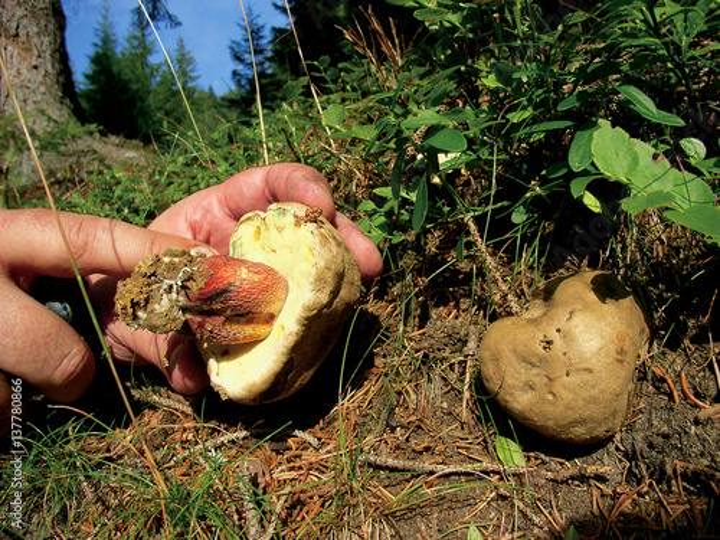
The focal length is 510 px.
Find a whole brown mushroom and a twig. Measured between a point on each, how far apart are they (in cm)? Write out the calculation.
Whole brown mushroom: at (568, 357), depth ≈ 18.1 cm
Twig: at (473, 468), depth ≈ 19.7 cm
Gap in the image plane ≈ 5.5 cm
Depth gap = 19.7 - 18.1 = 1.6 cm
Total distance = √(gap in the image plane² + depth gap²) = √(5.5² + 1.6²) = 5.7 cm
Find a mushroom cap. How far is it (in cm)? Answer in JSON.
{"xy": [301, 308], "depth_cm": 17.8}
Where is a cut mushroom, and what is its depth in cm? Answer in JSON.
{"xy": [254, 301], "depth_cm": 18.9}
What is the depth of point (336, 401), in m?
0.240
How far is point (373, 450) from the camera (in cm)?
21.3
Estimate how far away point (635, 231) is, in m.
0.210
